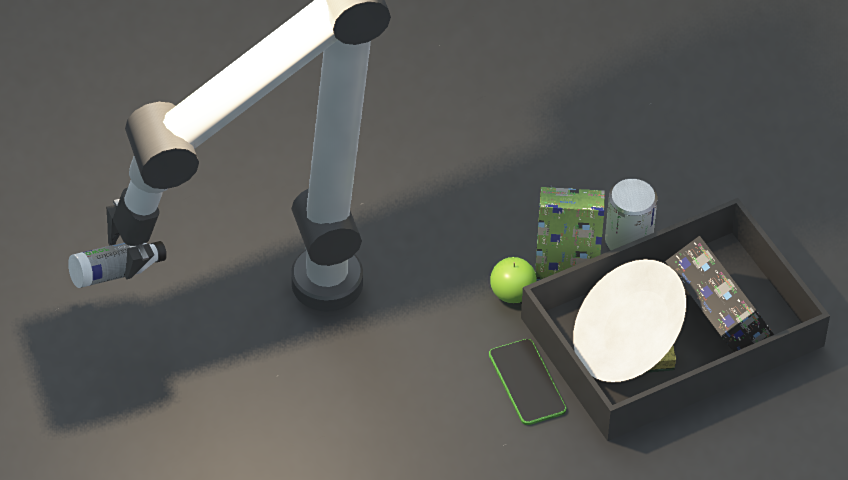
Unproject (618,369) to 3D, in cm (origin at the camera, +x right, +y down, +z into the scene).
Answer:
(28.9, 19.3, 472.0)

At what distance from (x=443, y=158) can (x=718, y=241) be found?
457 mm

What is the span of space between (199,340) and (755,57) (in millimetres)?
1059

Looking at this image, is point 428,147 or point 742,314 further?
point 428,147

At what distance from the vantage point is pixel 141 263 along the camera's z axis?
15.071ft

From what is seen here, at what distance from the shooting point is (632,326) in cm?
475.1

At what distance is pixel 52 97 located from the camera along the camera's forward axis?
5086 millimetres

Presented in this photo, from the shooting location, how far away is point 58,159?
5.003 m

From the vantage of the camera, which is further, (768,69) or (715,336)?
(768,69)

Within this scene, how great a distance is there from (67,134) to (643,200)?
36.66 inches

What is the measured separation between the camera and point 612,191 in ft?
15.859

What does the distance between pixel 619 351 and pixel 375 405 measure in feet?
1.230

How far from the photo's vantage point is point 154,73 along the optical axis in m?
5.122

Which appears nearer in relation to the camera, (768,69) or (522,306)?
(522,306)

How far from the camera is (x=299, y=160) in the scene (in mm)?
5009

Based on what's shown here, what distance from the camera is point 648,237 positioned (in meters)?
4.823

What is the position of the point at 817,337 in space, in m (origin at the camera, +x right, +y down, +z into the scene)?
(0.591, 0.146, 4.760)
